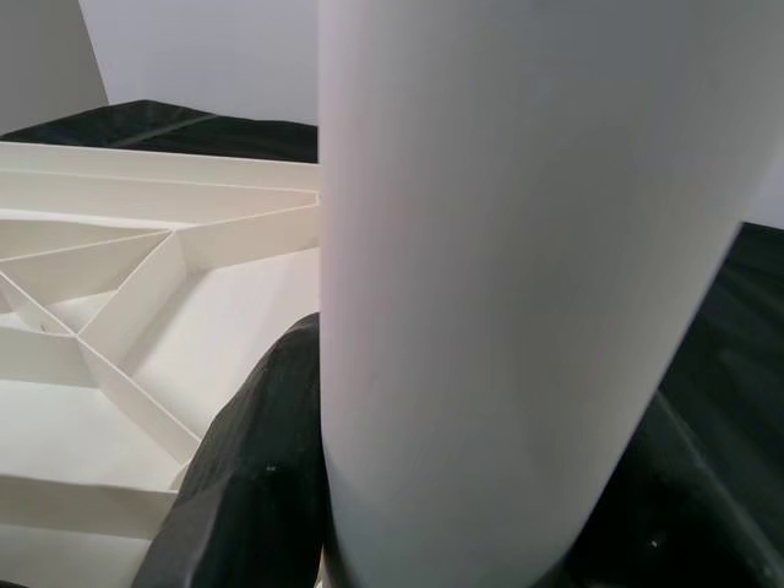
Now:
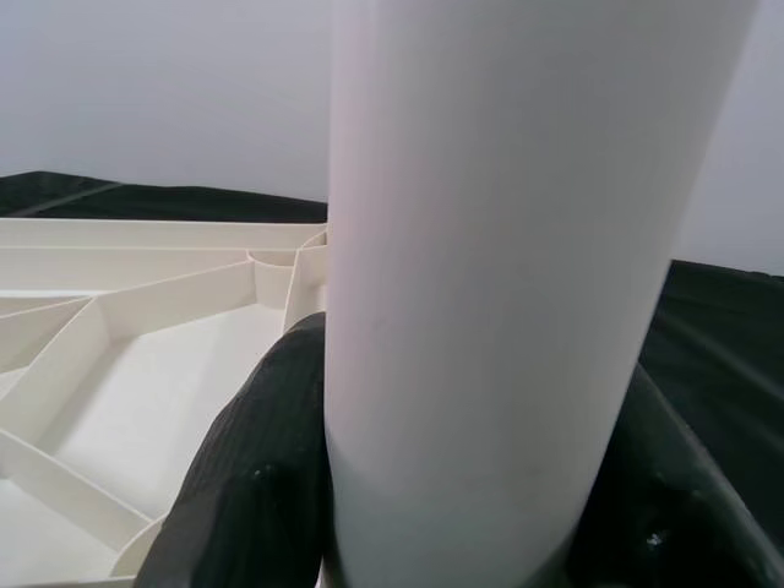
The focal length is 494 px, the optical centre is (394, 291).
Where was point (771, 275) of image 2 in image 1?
out of view
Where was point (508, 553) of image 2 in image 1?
out of view
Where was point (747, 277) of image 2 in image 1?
out of view
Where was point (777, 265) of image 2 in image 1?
out of view
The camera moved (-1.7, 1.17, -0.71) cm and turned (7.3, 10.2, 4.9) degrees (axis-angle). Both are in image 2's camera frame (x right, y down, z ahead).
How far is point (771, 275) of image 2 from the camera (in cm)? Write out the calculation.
In image 1: out of view, so can't triangulate
Depth ≈ 50.0 cm
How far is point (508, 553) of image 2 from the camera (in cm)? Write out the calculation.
In image 1: out of view, so can't triangulate
Depth ≈ 5.7 cm
